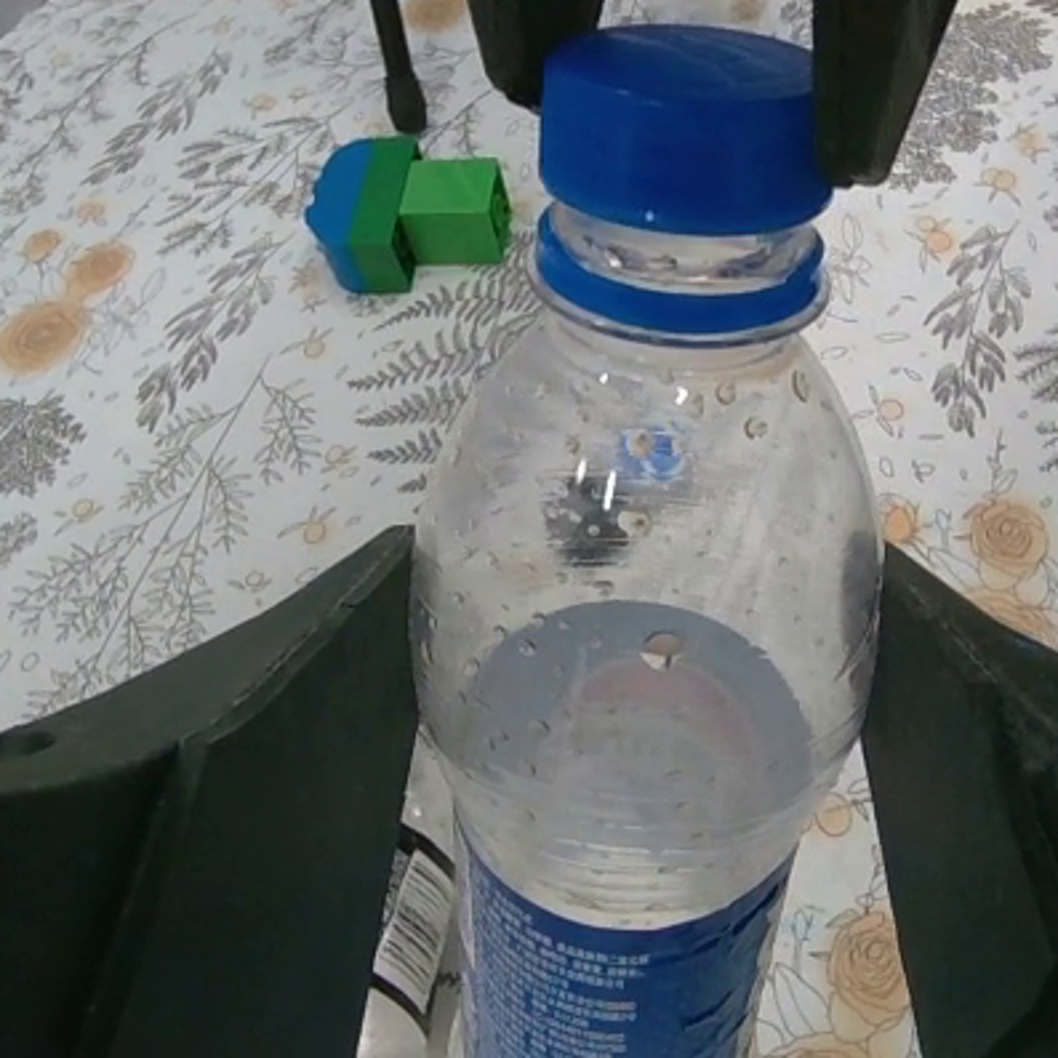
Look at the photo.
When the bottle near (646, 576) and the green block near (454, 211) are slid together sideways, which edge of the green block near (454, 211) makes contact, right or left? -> right
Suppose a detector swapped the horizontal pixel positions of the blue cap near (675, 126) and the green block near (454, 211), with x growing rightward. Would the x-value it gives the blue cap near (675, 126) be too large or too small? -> too small
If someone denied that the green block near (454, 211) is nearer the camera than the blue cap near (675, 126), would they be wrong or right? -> right
